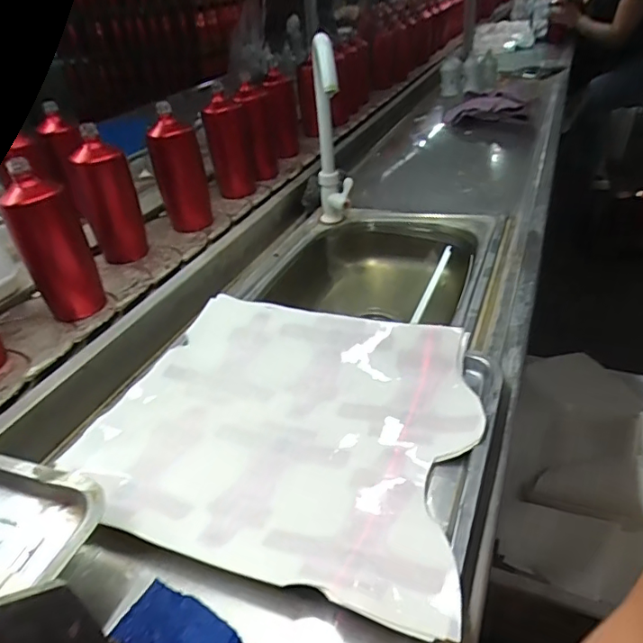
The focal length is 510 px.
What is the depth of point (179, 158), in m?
0.88
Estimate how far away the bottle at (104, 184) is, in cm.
81.4
